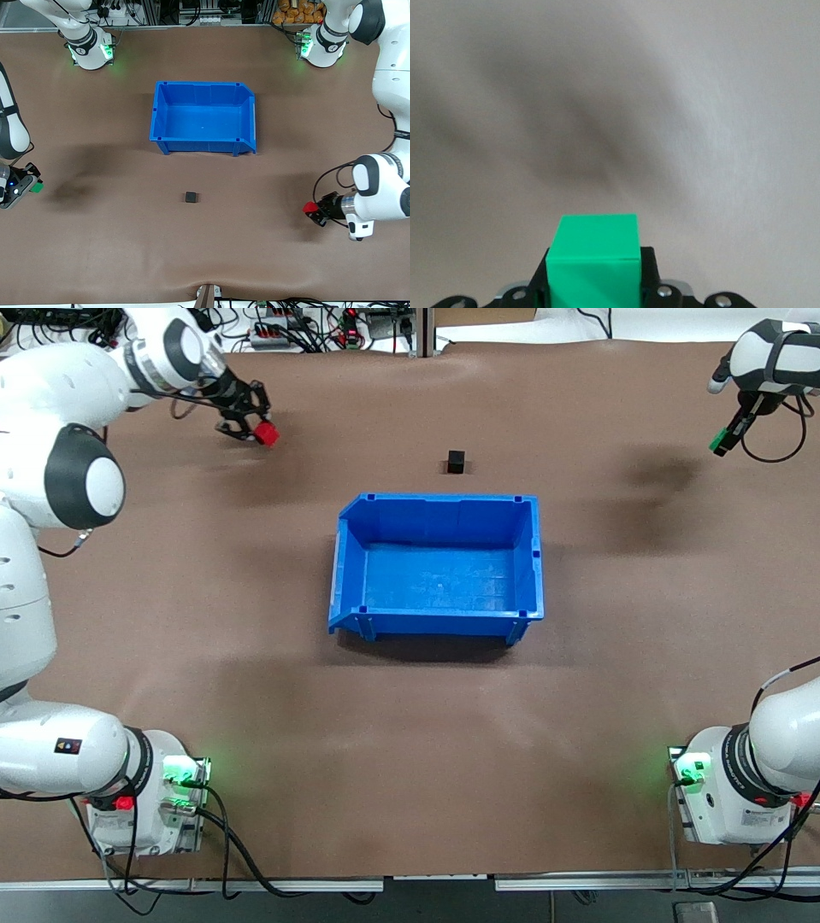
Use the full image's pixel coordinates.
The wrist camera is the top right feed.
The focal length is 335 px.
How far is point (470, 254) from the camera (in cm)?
26.1
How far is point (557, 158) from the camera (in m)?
0.24
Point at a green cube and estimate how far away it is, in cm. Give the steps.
Location: (595, 284)
Edge pixels: (547, 274), (641, 274)
Span in the image = 641 − 547 = 94 px
Physical span ≈ 3.5 cm
Distance = focal length × physical span ÷ span in the image = 335 × 3.5 ÷ 94 = 12.5 cm
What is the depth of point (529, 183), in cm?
24.9
